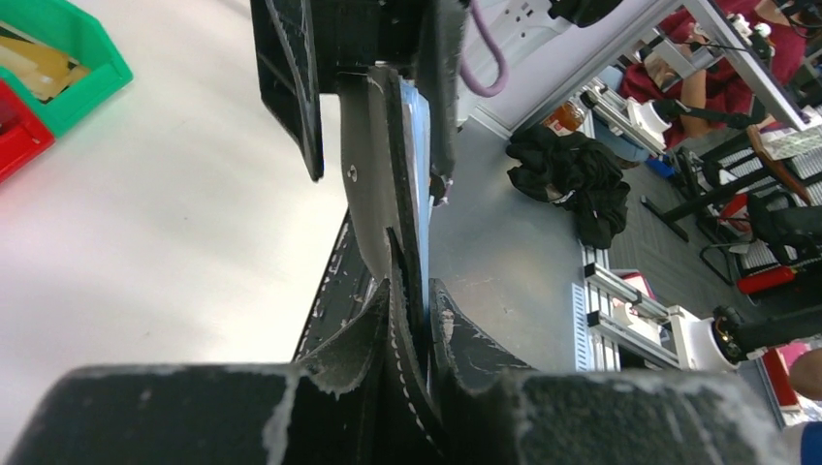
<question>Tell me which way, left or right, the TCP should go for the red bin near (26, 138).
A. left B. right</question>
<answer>A</answer>
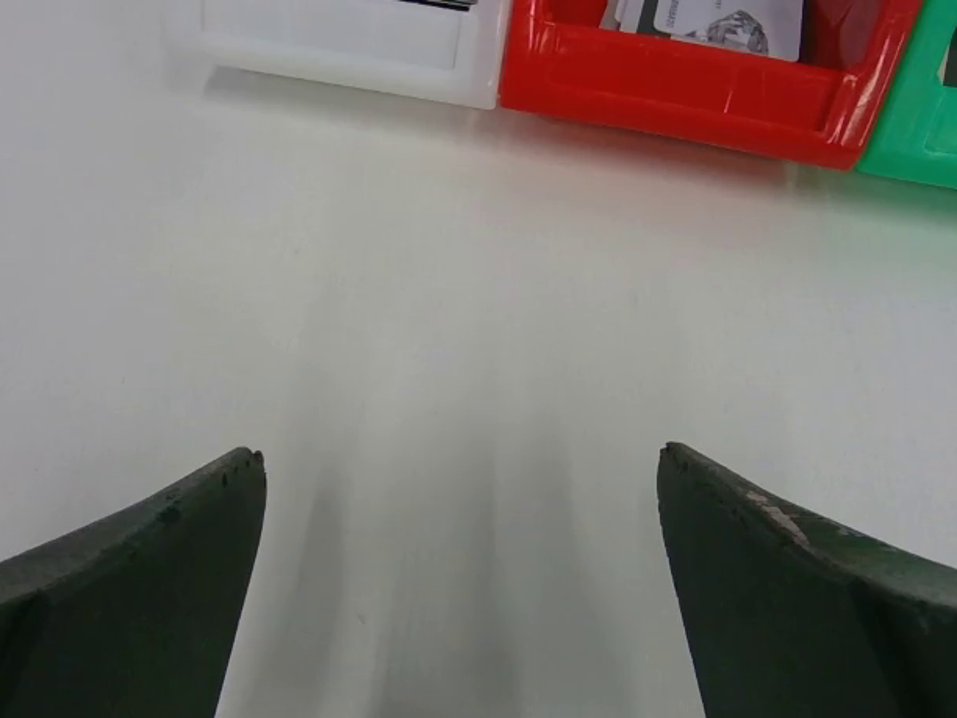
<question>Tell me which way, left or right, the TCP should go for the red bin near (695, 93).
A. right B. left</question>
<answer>A</answer>
